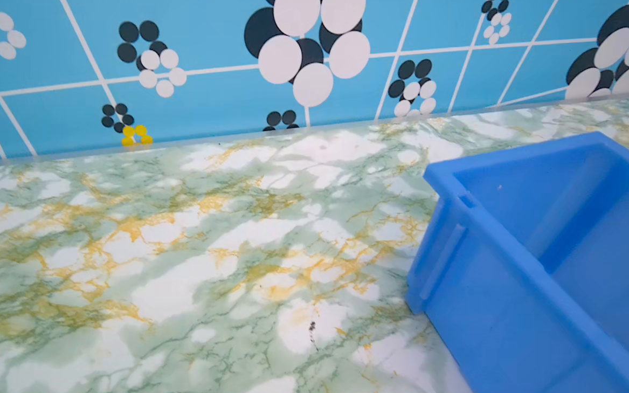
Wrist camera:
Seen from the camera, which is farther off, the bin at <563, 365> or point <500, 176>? point <500, 176>
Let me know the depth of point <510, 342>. 22.8 cm
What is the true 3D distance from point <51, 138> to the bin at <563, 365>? 51.2 cm
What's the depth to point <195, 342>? 25.6 cm
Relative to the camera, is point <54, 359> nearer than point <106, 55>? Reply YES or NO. YES
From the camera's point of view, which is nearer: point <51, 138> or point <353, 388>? point <353, 388>
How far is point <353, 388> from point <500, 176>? 17.4 cm
